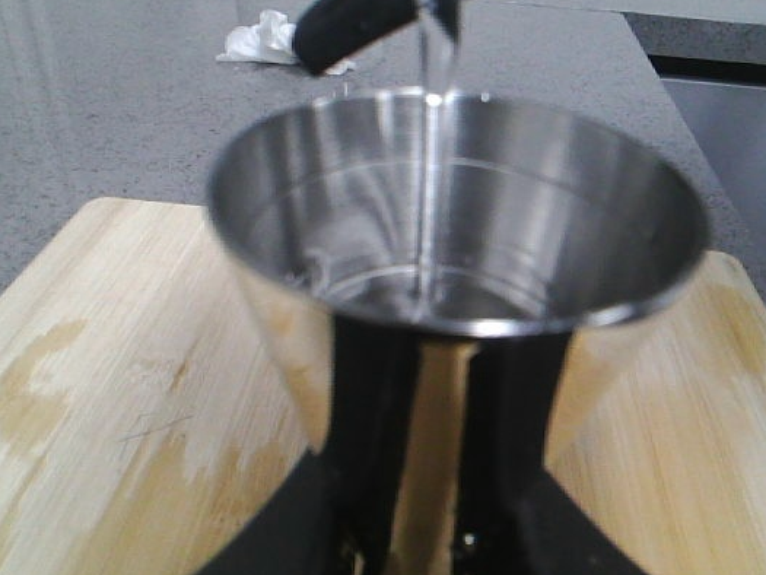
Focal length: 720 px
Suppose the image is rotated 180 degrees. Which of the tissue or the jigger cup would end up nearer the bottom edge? the tissue
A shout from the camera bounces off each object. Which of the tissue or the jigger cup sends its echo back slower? the tissue
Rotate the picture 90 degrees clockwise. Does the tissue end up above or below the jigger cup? above
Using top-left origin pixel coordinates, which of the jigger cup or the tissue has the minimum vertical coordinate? the tissue
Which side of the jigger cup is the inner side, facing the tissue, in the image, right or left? left
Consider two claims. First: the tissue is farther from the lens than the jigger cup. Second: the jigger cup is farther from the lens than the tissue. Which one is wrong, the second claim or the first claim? the second claim
